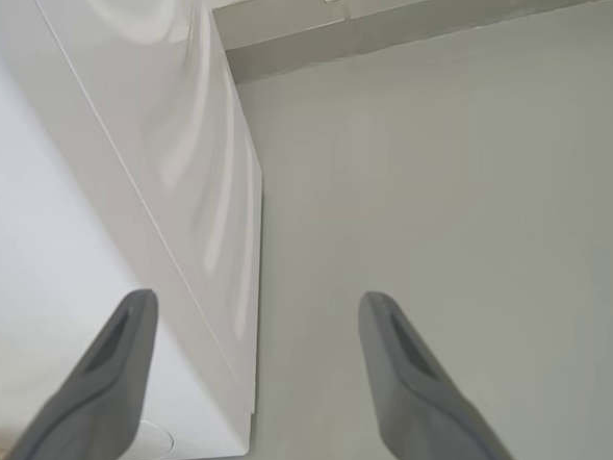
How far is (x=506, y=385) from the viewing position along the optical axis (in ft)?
1.61

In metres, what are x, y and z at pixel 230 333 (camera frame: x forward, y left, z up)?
(0.462, 0.072, -0.096)

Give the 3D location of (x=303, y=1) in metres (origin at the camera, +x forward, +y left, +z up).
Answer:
(1.123, 0.013, 0.487)

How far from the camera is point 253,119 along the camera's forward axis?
959mm

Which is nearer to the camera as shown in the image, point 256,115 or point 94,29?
point 94,29

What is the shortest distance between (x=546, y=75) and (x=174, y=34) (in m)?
0.65

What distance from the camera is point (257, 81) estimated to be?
1.07m

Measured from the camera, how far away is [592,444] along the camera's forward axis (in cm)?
43.9

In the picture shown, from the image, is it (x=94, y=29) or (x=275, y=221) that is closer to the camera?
(x=94, y=29)

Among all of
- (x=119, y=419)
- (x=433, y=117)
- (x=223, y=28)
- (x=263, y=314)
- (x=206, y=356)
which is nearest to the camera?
(x=119, y=419)

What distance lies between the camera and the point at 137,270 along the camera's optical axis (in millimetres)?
292

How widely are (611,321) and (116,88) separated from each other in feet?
1.63

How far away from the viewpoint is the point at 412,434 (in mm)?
81

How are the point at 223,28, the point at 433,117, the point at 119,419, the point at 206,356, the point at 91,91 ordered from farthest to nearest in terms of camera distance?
1. the point at 223,28
2. the point at 433,117
3. the point at 206,356
4. the point at 91,91
5. the point at 119,419

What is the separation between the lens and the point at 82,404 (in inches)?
2.84

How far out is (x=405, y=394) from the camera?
84 mm

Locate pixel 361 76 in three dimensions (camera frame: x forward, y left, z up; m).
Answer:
(0.996, -0.097, 0.288)

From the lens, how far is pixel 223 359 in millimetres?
428

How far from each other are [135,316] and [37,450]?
1.24 inches

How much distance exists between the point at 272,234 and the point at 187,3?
315mm

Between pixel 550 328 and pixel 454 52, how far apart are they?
62.4 cm

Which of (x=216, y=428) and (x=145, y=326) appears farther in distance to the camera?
(x=216, y=428)

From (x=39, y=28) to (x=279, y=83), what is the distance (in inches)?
33.05
